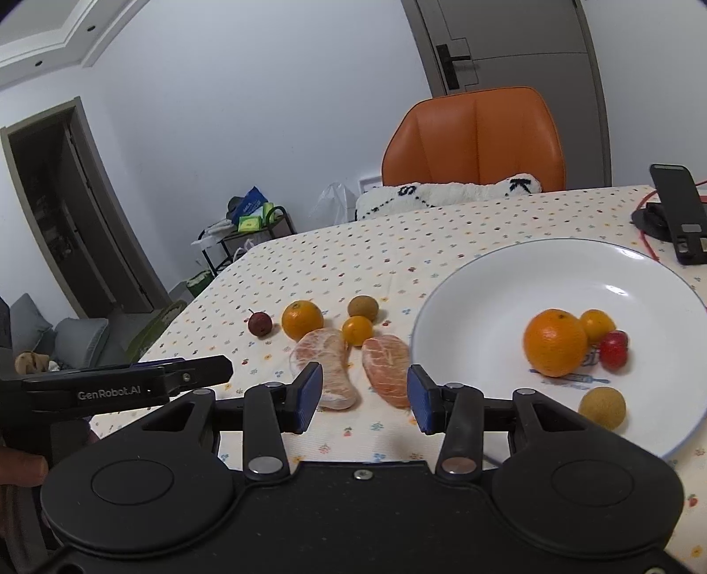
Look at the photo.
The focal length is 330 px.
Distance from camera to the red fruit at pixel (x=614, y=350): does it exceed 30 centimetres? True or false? false
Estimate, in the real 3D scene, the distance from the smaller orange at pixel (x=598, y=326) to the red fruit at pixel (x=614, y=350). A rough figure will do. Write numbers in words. two centimetres
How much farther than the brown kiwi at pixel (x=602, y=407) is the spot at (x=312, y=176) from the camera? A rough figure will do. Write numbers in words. one hundred sixty-seven centimetres
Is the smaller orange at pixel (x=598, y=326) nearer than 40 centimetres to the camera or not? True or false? true
